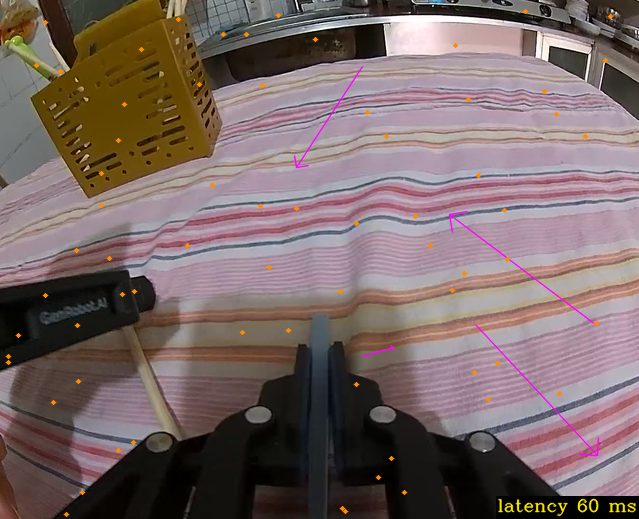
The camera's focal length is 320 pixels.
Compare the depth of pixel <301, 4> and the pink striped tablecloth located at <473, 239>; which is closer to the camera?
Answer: The pink striped tablecloth located at <473, 239>
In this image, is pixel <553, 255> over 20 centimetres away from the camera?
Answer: No
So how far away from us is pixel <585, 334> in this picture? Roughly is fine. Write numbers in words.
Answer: Ten centimetres
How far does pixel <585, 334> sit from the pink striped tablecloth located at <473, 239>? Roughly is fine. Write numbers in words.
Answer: Seven centimetres
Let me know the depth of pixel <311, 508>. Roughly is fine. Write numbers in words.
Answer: Eight centimetres
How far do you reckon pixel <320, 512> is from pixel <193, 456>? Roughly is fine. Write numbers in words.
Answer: Five centimetres
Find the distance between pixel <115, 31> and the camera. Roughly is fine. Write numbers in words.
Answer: Twenty-one centimetres
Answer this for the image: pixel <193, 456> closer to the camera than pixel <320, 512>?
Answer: Yes
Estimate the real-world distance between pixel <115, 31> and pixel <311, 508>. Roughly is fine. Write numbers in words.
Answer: Thirty-nine centimetres
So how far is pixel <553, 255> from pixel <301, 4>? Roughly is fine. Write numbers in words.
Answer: One hundred forty-one centimetres
